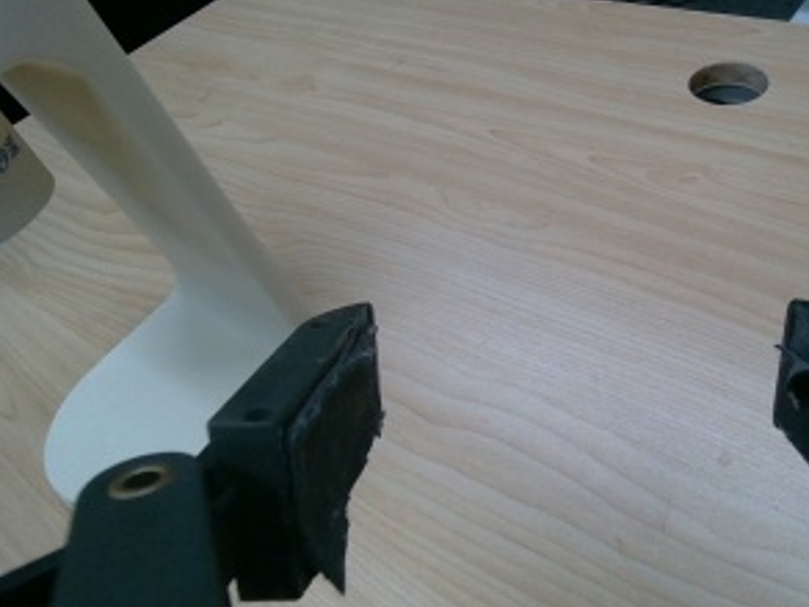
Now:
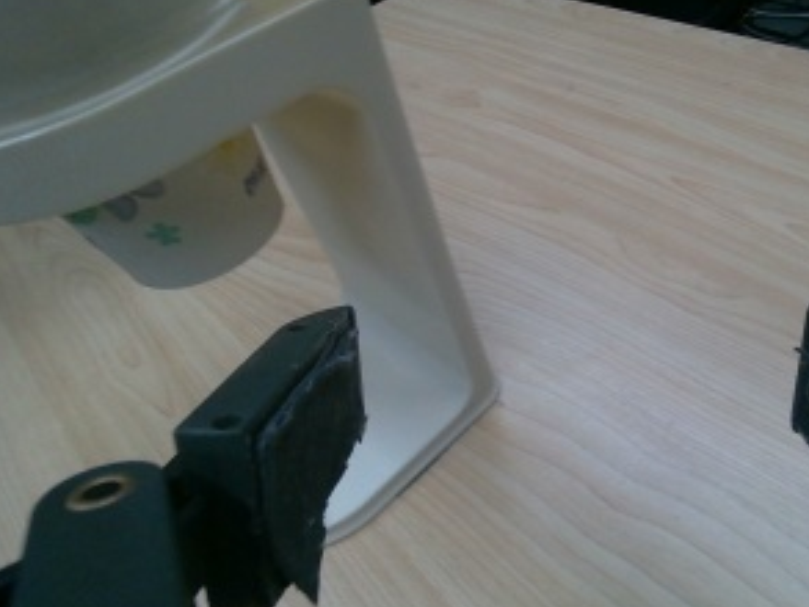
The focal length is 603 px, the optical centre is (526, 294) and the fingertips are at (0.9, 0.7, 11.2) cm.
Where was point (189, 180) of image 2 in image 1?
out of view
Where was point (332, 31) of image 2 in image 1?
[33, 3]
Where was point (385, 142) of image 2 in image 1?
[132, 108]
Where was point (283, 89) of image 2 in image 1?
out of view
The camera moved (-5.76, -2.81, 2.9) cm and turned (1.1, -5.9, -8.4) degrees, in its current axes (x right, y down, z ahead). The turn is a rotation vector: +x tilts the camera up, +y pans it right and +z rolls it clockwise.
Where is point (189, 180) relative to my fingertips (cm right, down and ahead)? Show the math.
Same point in image 1: out of view, so can't triangulate
Depth by eye ≈ 16.1 cm
Right of the camera = (x - centre x) × depth / focal length = (189 - 526) × 16.1 / 603 = -9.0 cm
Down from the camera = (y - centre y) × depth / focal length = (180 - 294) × 16.1 / 603 = -3.0 cm
From the fingertips = (right, down, depth) - fingertips = (-9.0, -3.0, 16.1) - (0.9, 0.7, 11.2) = (-9.9, -3.7, 4.9) cm
Between the fingers? no
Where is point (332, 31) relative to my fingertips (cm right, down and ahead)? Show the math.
Same point in image 1: (33, 3)
Lens distortion: small
Corrected for the turn = (33, 3) rotated by (-1.1, 5.9, 8.4) degrees = (174, -22)
Disparity in x = 174 - 332 = -158 px
Pixels from centre = 174 - 526 = -352 px
Depth = (focal length × move right - pixels from centre × move ahead) / disparity = (603 × (-5.76) - (-352) × 2.9) / (-158) = (-3473.28 - (-1020.8)) / (-158) = -2452.48 / (-158) = 15.5 cm
Right of the camera = (x - centre x) × depth / focal length = (332 - 526) × 15.5 / 603 = -5.0 cm
Down from the camera = (y - centre y) × depth / focal length = (31 - 294) × 15.5 / 603 = -6.8 cm
From the fingertips = (right, down, depth) - fingertips = (-5.0, -6.8, 15.5) - (0.9, 0.7, 11.2) = (-5.9, -7.5, 4.3) cm
Between the fingers? no
